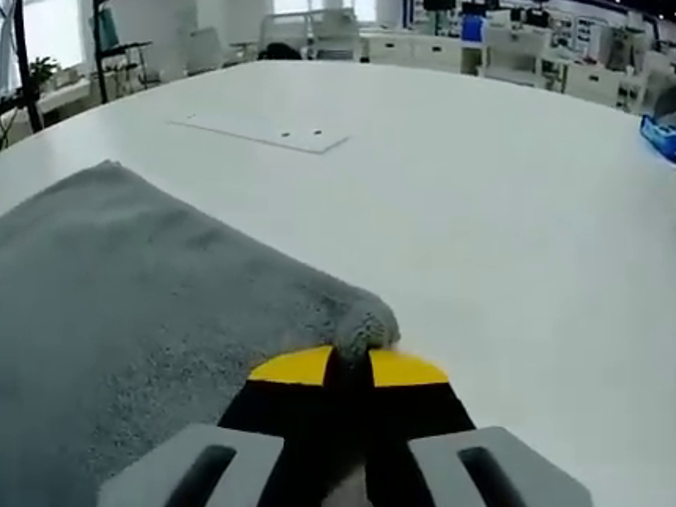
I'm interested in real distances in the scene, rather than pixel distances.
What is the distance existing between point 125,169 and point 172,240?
0.481 feet

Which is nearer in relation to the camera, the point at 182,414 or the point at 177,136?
the point at 182,414

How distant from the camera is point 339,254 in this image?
0.184 m

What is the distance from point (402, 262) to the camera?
17.8 centimetres

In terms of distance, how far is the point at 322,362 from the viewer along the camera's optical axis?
0.101 meters

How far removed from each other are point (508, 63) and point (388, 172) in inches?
95.21

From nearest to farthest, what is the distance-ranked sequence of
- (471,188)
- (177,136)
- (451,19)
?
(471,188), (177,136), (451,19)

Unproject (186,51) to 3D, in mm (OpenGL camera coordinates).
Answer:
(-1702, 2169, -2910)

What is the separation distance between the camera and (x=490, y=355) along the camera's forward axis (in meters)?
0.128

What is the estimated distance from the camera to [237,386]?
0.115 m

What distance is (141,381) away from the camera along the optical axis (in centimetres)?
11.4

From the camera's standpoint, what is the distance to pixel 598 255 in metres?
0.167

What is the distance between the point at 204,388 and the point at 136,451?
40 mm

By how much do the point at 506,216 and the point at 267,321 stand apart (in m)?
0.168

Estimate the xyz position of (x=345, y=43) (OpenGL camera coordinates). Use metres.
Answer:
(0.067, 1.759, -2.411)

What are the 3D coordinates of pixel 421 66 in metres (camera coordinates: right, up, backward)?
(0.653, 1.417, -2.221)

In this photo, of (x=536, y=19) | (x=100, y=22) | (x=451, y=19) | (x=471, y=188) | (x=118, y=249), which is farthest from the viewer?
(x=451, y=19)

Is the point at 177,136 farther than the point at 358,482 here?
Yes

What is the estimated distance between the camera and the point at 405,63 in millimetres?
2279

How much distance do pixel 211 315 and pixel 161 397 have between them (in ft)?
0.148

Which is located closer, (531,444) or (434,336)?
(531,444)

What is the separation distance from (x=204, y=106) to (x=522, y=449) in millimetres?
572

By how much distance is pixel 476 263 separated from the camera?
0.173 meters
